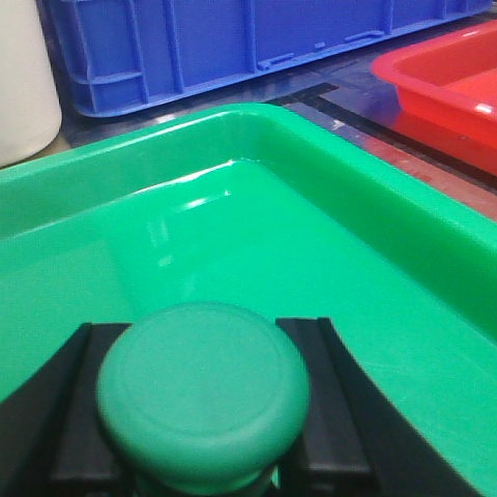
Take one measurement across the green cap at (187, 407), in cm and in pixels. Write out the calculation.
True size ≈ 3.5 cm
Edges: (132, 460), (276, 325)
Apparent size = √((276 − 132)² + (460 − 325)²) = 197 px
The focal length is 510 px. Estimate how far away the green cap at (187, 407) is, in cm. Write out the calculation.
Distance from the camera = focal length × true size ÷ apparent size = 510 × 3.5 ÷ 197 = 9.1 cm
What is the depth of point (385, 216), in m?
0.227
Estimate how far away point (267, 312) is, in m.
0.212
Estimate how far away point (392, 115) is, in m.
0.345
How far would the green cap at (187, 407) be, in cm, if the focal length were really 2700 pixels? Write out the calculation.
Distance from the camera = focal length × true size ÷ apparent size = 2700 × 3.5 ÷ 197 = 48.0 cm
